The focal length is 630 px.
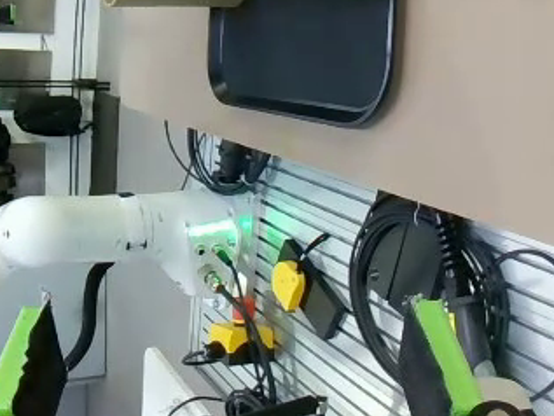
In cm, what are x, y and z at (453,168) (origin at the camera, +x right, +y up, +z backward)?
(13.2, 2.7, -45.7)

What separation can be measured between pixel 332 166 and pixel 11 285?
12.528ft

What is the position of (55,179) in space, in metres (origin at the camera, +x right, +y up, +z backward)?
(-1.548, 0.185, -4.206)

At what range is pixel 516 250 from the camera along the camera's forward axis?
57.5cm

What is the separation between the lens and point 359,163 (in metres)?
0.551

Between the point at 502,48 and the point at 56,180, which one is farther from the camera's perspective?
the point at 56,180

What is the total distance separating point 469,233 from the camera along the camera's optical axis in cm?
62.3

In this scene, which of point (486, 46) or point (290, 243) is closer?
point (486, 46)

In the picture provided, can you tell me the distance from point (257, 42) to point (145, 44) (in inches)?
14.69

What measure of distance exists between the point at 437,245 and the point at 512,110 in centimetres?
26.3

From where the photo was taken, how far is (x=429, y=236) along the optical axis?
66.1 cm

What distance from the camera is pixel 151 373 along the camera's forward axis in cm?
128.6

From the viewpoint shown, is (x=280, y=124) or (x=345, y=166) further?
(x=280, y=124)

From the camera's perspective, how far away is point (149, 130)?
352.0cm

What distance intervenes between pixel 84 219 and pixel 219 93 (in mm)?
310

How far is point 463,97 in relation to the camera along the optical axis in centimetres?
44.1

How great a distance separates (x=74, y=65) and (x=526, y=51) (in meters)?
4.101

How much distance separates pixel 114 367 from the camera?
14.441 ft

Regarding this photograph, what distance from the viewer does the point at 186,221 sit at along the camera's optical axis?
3.260 feet

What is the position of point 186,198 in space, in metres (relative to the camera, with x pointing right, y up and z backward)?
(-0.147, 0.015, -1.015)

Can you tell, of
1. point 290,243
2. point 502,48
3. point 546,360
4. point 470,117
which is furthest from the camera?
point 290,243

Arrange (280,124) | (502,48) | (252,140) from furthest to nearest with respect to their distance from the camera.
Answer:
1. (252,140)
2. (280,124)
3. (502,48)

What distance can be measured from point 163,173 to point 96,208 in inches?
96.38
